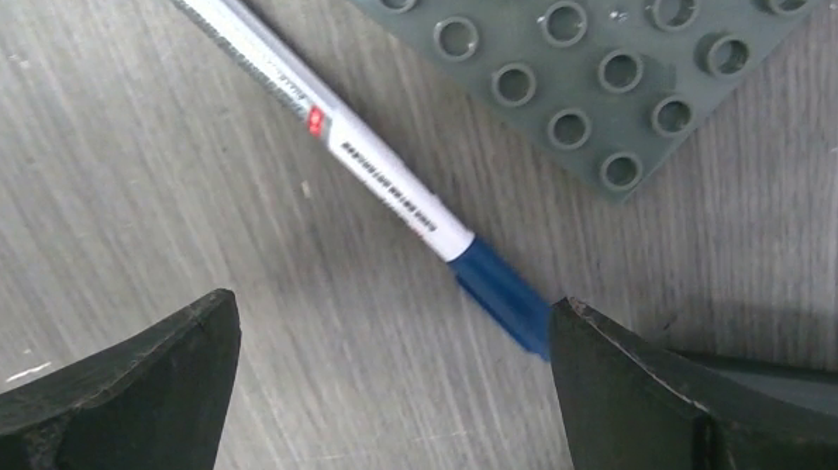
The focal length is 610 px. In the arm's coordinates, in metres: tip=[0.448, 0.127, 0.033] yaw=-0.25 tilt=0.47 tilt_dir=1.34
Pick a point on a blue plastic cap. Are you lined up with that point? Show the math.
Blue plastic cap: at (496, 286)
Going straight down, the gripper lands at: (393, 275)
Offset right in the picture ≈ 0.027 m
Offset up in the picture ≈ 0.001 m
Picture right, in the arm's axes = (cos(yaw), sin(yaw)) = (cos(-0.25), sin(-0.25)) = (0.969, -0.247)
Picture up, in the arm's axes = (-sin(yaw), cos(yaw)) = (0.247, 0.969)
Move = offset right × picture right + offset up × picture up = 0.027 × (0.969, -0.247) + 0.001 × (0.247, 0.969) = (0.026, -0.006) m
New position = tip + move = (0.448, 0.127) + (0.026, -0.006) = (0.474, 0.121) m
Distance to move = √(0.026² + (-0.006)²) = 0.027 m
Lined up (within 0.02 m)? 0.027 ≥ 0.02, so no
